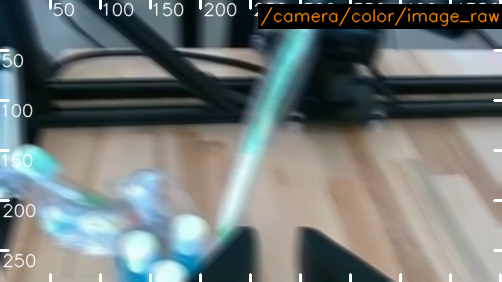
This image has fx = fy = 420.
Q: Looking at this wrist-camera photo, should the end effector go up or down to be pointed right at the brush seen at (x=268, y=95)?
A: Head up to aim at the brush seen at (x=268, y=95).
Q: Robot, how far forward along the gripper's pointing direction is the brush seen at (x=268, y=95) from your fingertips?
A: Close to 77 mm.
